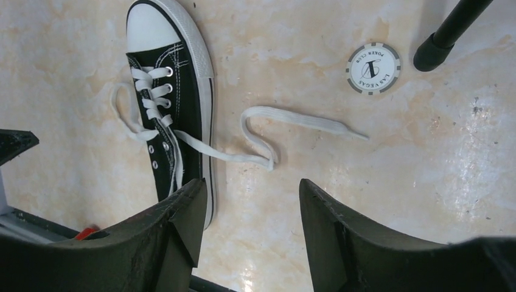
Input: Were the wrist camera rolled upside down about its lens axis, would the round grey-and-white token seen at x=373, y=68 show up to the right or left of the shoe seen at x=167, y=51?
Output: left
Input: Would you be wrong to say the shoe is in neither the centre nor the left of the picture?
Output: yes
